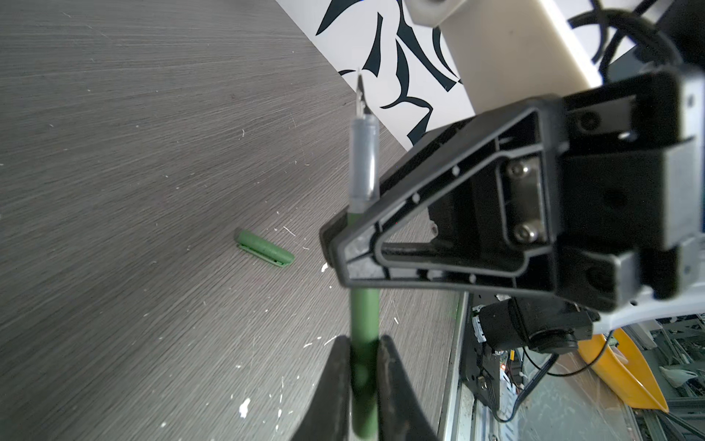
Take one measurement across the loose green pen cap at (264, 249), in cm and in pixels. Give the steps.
True size ≈ 6.2 cm
Edges: (235, 234), (290, 263)
Size in pixels = √((290 - 235)² + (263 - 234)²) = 62 px
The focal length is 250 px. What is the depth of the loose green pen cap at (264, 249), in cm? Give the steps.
Depth = focal length × true size / size in pixels = 250 × 6.2 / 62 = 25.0 cm
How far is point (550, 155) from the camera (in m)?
0.082
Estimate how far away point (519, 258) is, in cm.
8.7
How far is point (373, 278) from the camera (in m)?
0.079
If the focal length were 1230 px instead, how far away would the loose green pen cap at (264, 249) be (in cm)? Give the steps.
Depth = focal length × true size / size in pixels = 1230 × 6.2 / 62 = 123.0 cm
